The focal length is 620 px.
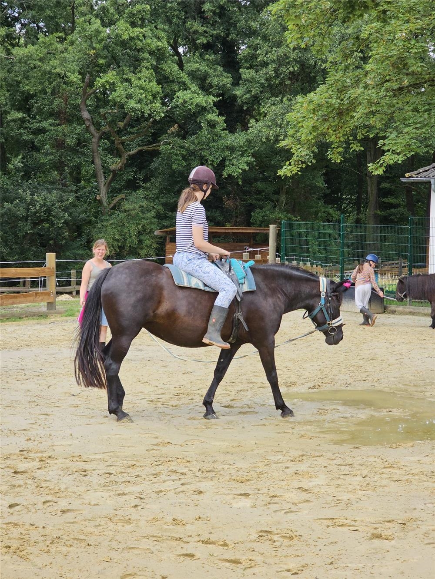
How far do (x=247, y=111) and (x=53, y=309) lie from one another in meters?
22.4

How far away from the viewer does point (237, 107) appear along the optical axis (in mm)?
33438

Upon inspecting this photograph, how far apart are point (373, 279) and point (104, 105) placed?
22.6 meters

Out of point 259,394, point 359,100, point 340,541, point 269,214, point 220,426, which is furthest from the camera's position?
point 269,214

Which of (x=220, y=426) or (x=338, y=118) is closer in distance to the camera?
(x=220, y=426)

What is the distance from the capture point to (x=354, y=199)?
4241cm

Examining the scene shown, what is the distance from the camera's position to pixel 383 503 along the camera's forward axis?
13.1 ft

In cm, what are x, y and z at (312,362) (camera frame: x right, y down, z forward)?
(145, 111, 945)

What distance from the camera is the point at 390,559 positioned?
3.19 m

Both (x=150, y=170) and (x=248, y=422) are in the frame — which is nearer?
(x=248, y=422)

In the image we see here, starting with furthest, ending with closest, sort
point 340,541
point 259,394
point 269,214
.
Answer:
point 269,214, point 259,394, point 340,541

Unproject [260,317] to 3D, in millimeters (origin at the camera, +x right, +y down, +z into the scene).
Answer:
(448, 288, 6410)

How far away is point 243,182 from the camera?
115 ft

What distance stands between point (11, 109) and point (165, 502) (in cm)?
3009

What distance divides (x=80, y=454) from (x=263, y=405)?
2528 millimetres

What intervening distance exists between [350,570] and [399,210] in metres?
35.3

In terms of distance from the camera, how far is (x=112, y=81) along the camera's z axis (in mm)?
28234

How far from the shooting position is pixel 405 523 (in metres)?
3.66

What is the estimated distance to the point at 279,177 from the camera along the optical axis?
34.9 meters

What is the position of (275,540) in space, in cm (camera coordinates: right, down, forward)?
(32, 139, 342)

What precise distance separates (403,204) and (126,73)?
1795 cm

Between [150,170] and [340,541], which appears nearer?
[340,541]

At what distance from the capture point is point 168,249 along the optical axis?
29922 millimetres
